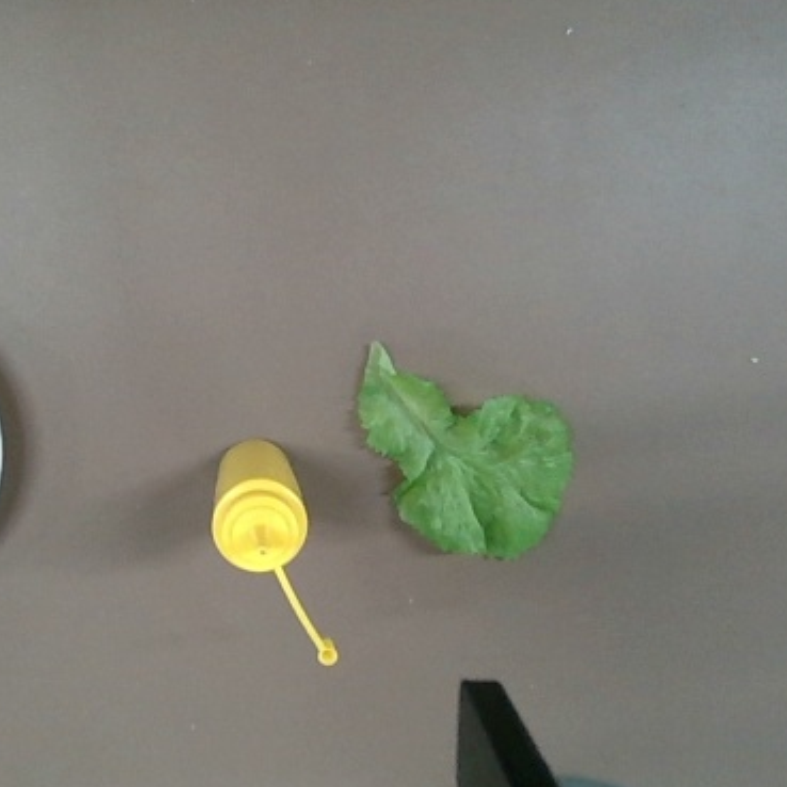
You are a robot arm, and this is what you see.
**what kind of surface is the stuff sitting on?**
It's a plain, smooth grey-brown surface.

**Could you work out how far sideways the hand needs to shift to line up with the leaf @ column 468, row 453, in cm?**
right 13.9

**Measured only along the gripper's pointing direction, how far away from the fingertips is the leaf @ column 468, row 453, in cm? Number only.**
37.5

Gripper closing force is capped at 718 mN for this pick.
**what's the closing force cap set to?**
The closing force cap is 718 mN.

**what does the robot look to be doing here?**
Probably picking up food items

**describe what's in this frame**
A yellow squeeze bottle with its cap strap hanging off and a green lettuce-like leaf sit on a plain surface, with a black gripper finger showing at the bottom edge.

